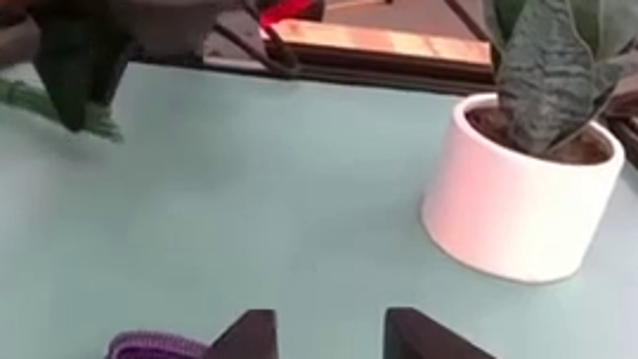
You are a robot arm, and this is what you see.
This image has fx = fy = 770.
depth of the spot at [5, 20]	37 centimeters
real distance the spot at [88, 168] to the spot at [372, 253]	18 centimeters
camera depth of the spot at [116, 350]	31 centimeters
